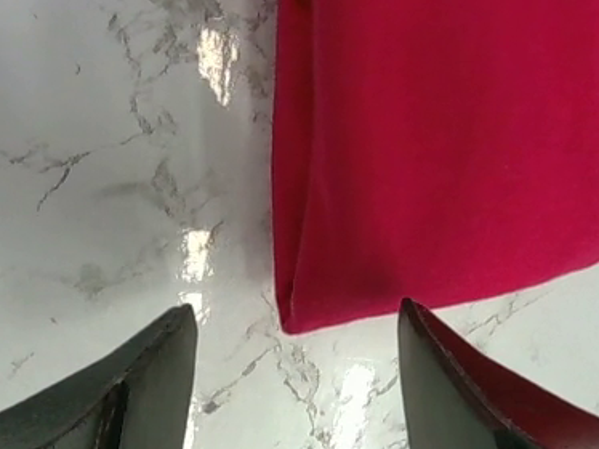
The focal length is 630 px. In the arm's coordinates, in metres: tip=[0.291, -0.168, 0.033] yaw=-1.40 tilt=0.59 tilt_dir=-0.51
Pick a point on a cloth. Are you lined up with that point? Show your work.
Cloth: at (524, 40)
Going straight down, the gripper lands at: (258, 276)
Gap right in the picture ≈ 0.062 m
Gap up in the picture ≈ 0.060 m
Picture right, in the arm's axes = (cos(yaw), sin(yaw)) = (cos(-1.40), sin(-1.40)) = (0.170, -0.985)
Picture up, in the arm's axes = (-sin(yaw), cos(yaw)) = (0.985, 0.170)
Move = gap right × picture right + gap up × picture up = 0.062 × (0.170, -0.985) + 0.060 × (0.985, 0.170) = (0.070, -0.051) m
New position = tip + move = (0.291, -0.168) + (0.070, -0.051) = (0.361, -0.219) m
Length of the move = √(0.070² + (-0.051)²) = 0.087 m
Lined up (within 0.02 m)? 0.087 ≥ 0.02, so no
